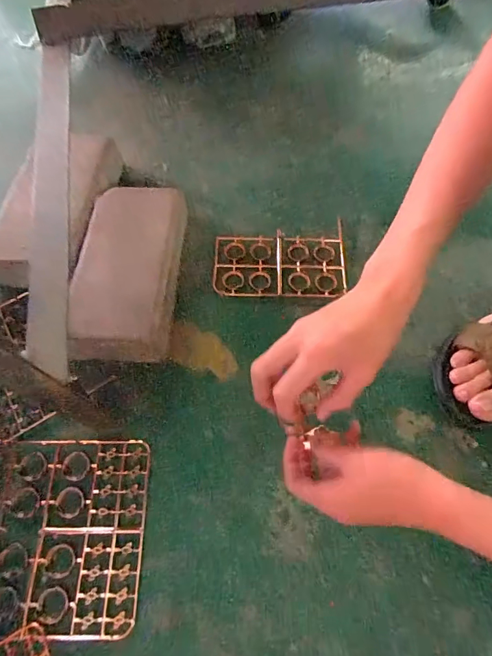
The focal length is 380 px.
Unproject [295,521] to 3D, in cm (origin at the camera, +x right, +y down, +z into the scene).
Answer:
(4.8, 19.1, 37.9)

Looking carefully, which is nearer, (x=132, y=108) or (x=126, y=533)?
(x=126, y=533)

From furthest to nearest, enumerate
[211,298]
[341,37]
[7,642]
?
[341,37] > [211,298] > [7,642]

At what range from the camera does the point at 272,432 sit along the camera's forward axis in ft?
1.341

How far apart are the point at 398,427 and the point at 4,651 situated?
1.367 ft

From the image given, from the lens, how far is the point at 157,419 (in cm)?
41.5

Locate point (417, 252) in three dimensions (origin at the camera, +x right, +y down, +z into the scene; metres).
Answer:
(0.131, -0.057, 0.294)

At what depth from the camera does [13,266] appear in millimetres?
455

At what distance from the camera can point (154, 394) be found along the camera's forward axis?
1.399 ft

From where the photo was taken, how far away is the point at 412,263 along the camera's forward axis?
295 millimetres

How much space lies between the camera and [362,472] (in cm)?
30.0

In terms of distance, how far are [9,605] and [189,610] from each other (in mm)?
161

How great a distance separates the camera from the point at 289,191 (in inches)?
22.19

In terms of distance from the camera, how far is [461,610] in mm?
340

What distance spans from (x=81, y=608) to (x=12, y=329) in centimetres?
30.9

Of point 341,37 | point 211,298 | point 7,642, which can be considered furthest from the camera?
point 341,37

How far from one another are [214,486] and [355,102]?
0.610 metres

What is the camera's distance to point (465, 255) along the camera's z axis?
0.513 m

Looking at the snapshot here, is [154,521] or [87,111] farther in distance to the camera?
[87,111]

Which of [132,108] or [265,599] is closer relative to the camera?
[265,599]

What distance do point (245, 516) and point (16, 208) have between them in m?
0.451

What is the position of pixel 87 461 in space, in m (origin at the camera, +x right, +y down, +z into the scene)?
(-0.164, 0.138, 0.397)

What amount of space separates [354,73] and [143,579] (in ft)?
2.547
